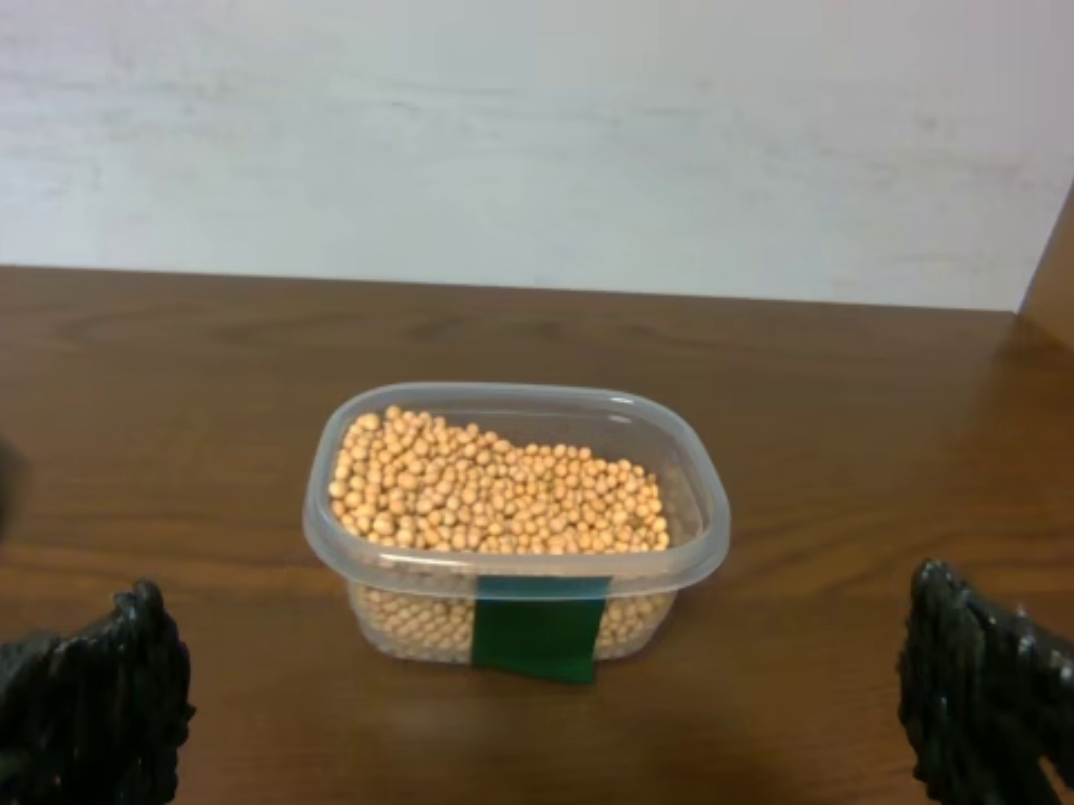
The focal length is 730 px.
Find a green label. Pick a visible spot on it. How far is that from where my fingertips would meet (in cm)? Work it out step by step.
Where the fingertips would meet: pixel (526, 665), depth ≈ 9.5 cm
Green label: pixel (538, 636), depth ≈ 26.8 cm
Ahead = object depth - fingertip depth = 26.8 - 9.5 = 17.3 cm
Right of the fingertips ≈ 0.4 cm
Down from the fingertips ≈ 5.3 cm
Total distance = √(ahead² + right² + down²) = √(17.3² + 0.4² + 5.3²) = 18.1 cm
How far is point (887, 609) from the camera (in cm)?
33.4
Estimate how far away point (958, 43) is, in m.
0.56
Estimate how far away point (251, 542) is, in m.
0.34
